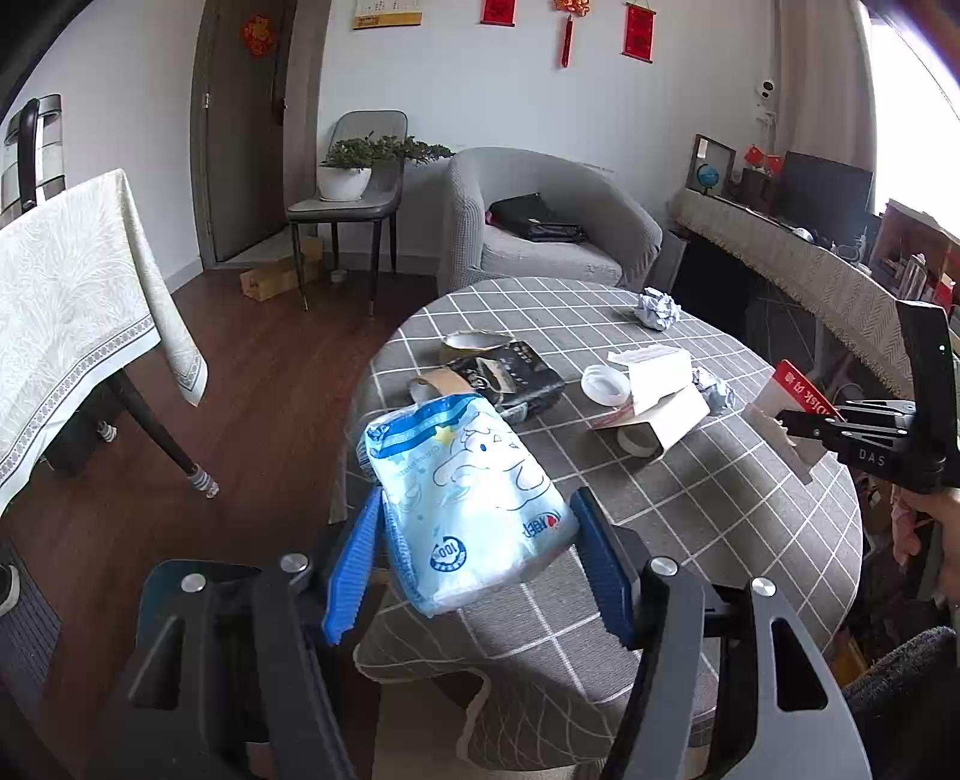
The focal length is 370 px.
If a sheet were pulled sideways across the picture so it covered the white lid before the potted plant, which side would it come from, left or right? right
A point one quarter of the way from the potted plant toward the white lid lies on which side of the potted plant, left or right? right
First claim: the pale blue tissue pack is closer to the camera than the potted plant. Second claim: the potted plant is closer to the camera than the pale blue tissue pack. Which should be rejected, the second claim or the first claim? the second claim
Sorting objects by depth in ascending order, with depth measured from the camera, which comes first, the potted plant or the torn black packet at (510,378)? the torn black packet
